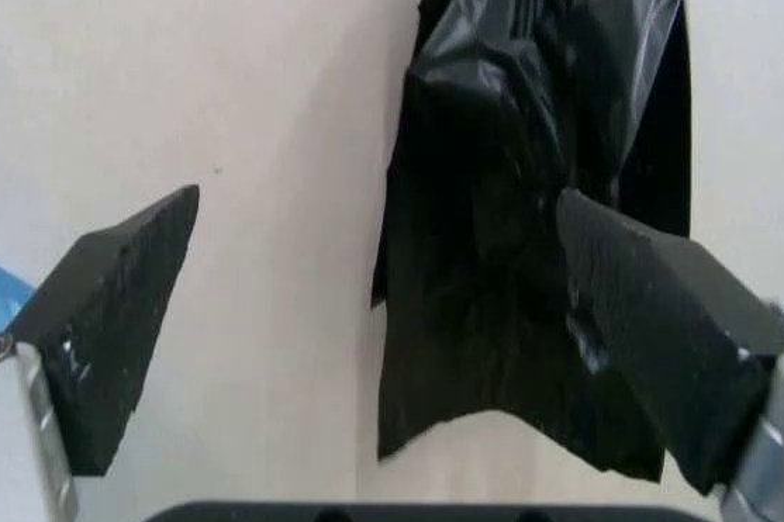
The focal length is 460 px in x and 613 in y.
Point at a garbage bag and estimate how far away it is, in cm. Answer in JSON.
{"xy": [513, 90], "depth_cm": 37.7}
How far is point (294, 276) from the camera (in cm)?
49.7
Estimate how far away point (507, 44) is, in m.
0.379
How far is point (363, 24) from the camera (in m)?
0.457
